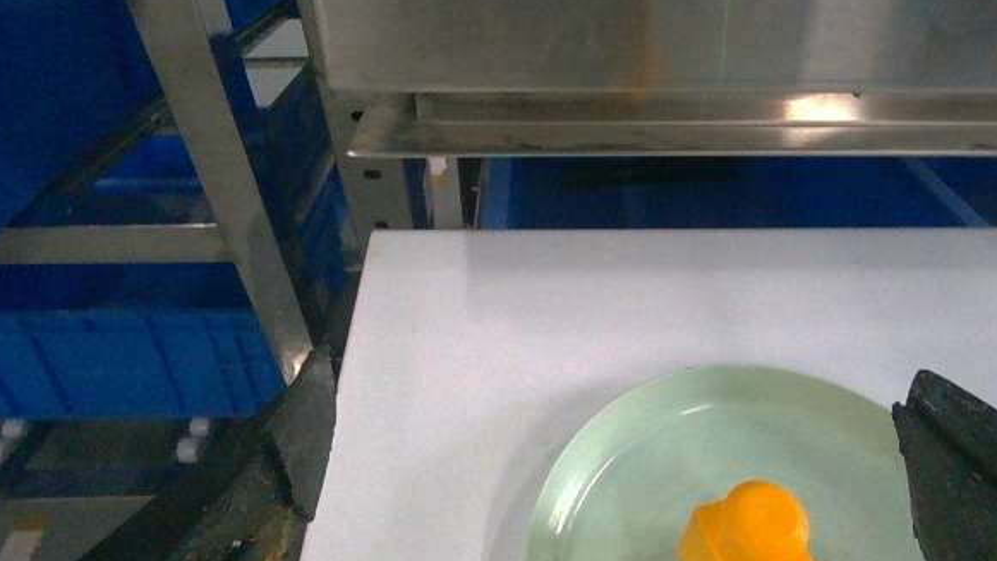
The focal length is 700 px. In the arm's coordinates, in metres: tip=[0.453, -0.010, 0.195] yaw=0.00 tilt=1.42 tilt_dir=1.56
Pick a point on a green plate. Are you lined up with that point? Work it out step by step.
Green plate: at (707, 426)
Going straight down, the gripper lands: below the image
Gap right in the image: about 0.061 m
Gap up in the image: about 0.118 m
Image right, in the arm's axes = (cos(yaw), sin(yaw)) = (cos(0.00), sin(0.00)) = (1.000, 0.000)
Image up, in the arm's axes = (-sin(yaw), cos(yaw)) = (0.000, 1.000)
Move = gap right * image right + gap up * image up = 0.061 * (1.000, 0.000) + 0.118 * (0.000, 1.000) = (0.061, 0.118) m
Goal = tip + move = (0.453, -0.010) + (0.061, 0.118) = (0.514, 0.108) m
Distance to move = sqrt(0.061^2 + 0.118^2) = 0.133 m
Lined up (within 0.02 m)? 0.133 >= 0.02, so no
